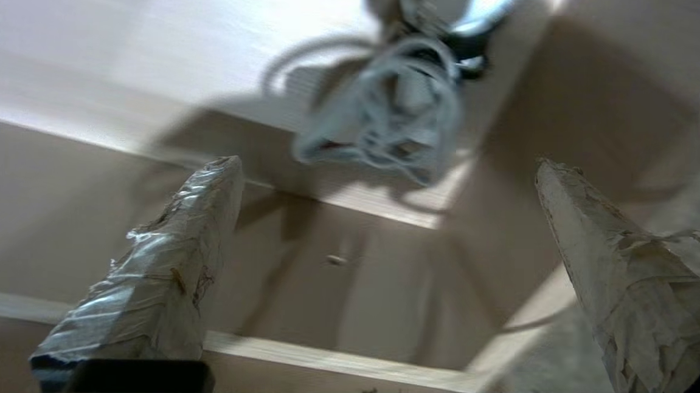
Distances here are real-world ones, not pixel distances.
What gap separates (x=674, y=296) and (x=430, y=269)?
0.21 metres

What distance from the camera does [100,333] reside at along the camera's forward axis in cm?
6.9

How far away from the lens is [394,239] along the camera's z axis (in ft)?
0.95

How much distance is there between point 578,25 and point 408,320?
0.19 meters

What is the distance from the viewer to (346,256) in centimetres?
26.5

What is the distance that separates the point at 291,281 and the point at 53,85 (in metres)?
0.19

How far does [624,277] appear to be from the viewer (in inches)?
3.17

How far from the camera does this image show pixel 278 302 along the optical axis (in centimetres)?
22.8

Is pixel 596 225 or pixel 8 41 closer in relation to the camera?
pixel 596 225

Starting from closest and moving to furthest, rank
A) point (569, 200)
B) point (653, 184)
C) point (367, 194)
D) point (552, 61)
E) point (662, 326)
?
point (662, 326)
point (569, 200)
point (653, 184)
point (552, 61)
point (367, 194)

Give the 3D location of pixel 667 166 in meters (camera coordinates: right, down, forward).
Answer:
(0.126, -0.012, 0.151)

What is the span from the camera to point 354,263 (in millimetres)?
263

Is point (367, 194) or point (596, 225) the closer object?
point (596, 225)

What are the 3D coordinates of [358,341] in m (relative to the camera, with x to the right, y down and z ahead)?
(0.005, 0.084, 0.226)

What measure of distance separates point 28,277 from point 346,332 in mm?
164

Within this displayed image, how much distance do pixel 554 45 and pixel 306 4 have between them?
0.14m

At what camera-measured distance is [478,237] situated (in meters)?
0.25

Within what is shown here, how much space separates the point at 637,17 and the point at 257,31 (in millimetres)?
189

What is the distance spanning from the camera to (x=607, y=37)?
0.18 m

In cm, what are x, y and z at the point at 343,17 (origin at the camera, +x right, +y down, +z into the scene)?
(-0.4, -10.0, 21.7)

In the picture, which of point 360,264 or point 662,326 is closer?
point 662,326

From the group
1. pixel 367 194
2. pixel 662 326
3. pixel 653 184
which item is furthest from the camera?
pixel 367 194

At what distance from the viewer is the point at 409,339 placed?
235 millimetres
